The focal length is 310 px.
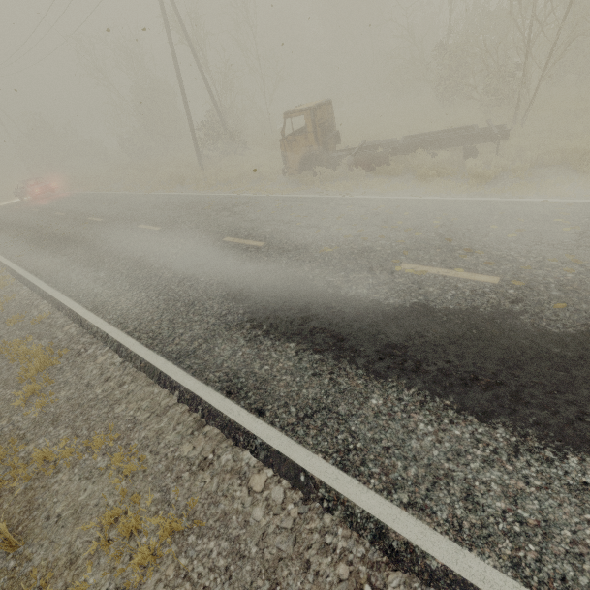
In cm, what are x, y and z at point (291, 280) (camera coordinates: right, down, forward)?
(-7, -28, 592)

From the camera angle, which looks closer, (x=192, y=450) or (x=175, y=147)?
(x=192, y=450)

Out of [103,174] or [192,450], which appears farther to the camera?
[103,174]

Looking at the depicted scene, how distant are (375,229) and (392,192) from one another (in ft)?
10.6

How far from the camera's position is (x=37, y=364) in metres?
5.76

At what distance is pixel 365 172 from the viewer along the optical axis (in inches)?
461

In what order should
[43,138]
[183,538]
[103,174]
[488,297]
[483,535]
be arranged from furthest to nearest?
1. [43,138]
2. [103,174]
3. [488,297]
4. [183,538]
5. [483,535]

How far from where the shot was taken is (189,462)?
3.57 m

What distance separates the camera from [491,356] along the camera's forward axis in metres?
3.54

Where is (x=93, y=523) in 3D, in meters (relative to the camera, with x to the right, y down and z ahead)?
(-2.09, 2.37, 3.23)

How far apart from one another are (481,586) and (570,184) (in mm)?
8778

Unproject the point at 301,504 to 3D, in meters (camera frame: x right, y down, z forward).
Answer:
(0.07, 1.99, 2.93)

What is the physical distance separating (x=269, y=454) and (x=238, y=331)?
2155mm

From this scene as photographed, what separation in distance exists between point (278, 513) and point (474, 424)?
207 centimetres

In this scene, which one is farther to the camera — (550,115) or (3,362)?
(550,115)

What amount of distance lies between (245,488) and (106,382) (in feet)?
10.6

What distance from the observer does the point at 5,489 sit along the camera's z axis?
12.6ft

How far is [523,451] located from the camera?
2.69 meters

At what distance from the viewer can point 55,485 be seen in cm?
372

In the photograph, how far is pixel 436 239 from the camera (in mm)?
5993

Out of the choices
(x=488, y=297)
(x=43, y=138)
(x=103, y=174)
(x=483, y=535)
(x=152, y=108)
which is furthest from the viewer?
(x=43, y=138)

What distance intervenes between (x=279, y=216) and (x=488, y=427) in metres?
7.53

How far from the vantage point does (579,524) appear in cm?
223
